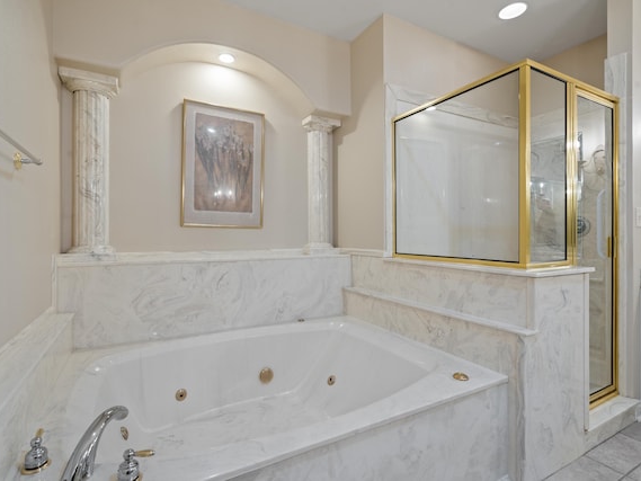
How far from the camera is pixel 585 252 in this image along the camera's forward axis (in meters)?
1.95

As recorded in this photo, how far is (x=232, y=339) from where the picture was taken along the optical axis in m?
2.01

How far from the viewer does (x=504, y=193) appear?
1924mm

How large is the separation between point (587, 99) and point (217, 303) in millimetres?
2428

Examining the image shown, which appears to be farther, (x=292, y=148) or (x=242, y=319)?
(x=292, y=148)

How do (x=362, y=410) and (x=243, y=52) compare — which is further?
(x=243, y=52)

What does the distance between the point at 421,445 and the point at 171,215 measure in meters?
1.94

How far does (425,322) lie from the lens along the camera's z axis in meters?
1.96

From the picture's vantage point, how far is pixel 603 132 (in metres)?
2.08

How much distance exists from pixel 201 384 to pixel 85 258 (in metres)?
0.94

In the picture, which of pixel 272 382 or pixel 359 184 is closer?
pixel 272 382

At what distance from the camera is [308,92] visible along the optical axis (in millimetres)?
2493

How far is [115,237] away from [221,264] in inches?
26.7

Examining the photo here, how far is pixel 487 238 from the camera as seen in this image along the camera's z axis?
1.97 meters

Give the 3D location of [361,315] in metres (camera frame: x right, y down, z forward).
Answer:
(0.29, 0.54, 2.44)

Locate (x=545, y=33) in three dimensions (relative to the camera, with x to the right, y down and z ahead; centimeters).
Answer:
(170, -157, 264)

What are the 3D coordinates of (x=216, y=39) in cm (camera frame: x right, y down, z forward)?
(-66, -128, 215)

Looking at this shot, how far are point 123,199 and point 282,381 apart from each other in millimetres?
1509

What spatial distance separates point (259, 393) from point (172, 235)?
45.8 inches

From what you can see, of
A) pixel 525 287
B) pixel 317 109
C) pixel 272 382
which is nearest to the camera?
pixel 525 287

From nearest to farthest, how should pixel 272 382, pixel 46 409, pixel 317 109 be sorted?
pixel 46 409 → pixel 272 382 → pixel 317 109

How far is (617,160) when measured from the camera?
2090mm

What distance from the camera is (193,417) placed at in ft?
5.90
